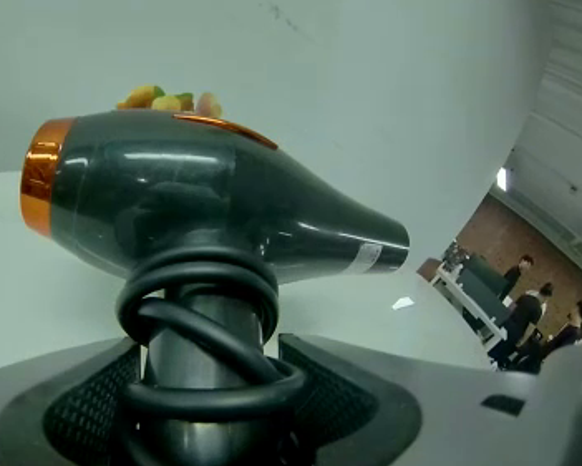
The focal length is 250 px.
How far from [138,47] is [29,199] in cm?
29.5

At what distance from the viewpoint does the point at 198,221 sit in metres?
0.096

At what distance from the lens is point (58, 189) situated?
0.074 metres

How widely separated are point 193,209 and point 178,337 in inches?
2.01

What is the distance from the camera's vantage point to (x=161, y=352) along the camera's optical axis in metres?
0.082

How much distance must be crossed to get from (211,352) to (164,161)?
0.078 metres

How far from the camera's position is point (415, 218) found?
109.2 cm

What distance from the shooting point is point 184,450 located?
63 mm

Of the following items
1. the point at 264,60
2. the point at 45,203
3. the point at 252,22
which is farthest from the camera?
the point at 264,60

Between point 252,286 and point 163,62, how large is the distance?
34.0 cm

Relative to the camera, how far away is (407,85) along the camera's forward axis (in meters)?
0.572

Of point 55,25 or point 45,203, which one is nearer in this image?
point 45,203

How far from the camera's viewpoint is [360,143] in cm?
59.9

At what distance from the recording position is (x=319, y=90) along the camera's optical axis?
1.456ft

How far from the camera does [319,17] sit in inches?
13.92

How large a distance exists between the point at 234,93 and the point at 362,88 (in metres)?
0.292

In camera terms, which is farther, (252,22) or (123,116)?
(252,22)

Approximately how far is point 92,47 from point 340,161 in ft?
1.768

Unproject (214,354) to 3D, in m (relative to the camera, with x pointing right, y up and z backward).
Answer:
(-0.026, -0.045, -0.084)

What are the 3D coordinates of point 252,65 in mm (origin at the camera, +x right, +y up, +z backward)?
(-46, 263, -346)

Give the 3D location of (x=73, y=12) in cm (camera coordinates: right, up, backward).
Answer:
(-23.7, 27.4, -15.9)

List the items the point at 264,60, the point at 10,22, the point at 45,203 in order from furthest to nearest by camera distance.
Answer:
the point at 264,60 → the point at 10,22 → the point at 45,203
